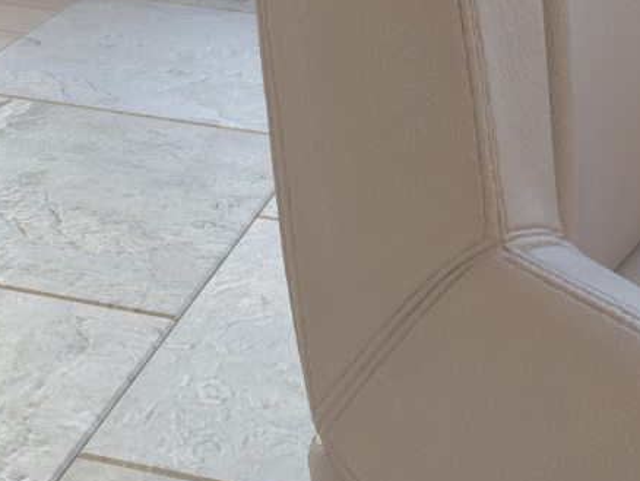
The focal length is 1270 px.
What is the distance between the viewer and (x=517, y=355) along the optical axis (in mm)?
644

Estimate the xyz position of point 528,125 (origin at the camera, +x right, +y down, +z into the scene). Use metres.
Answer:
(0.11, -0.06, 0.74)

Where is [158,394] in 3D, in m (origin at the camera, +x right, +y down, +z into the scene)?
(-0.19, 0.18, 1.52)

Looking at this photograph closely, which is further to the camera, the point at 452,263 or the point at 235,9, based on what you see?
the point at 235,9

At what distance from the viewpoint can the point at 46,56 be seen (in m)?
2.66

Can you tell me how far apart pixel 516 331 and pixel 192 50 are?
2.16 metres

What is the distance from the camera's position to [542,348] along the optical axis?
2.08 ft

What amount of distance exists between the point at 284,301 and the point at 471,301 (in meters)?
1.09

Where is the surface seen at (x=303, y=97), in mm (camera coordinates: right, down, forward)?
(-10, -75, 748)

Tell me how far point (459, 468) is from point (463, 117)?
175mm

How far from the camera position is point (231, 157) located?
2.23m

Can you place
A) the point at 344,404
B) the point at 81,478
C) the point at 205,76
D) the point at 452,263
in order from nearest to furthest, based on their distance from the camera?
1. the point at 452,263
2. the point at 344,404
3. the point at 81,478
4. the point at 205,76

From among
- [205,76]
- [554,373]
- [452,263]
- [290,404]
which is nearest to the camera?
[554,373]

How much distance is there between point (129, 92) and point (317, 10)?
5.93ft

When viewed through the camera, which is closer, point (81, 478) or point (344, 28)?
point (344, 28)

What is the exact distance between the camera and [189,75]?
8.54 ft

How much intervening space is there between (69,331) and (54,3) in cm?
150

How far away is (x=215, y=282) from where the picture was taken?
1798 mm

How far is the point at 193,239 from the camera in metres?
1.93

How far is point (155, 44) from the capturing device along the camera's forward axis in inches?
109

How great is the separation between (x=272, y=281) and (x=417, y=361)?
111 cm

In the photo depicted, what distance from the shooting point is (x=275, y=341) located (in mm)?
1656

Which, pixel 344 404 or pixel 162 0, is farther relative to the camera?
pixel 162 0
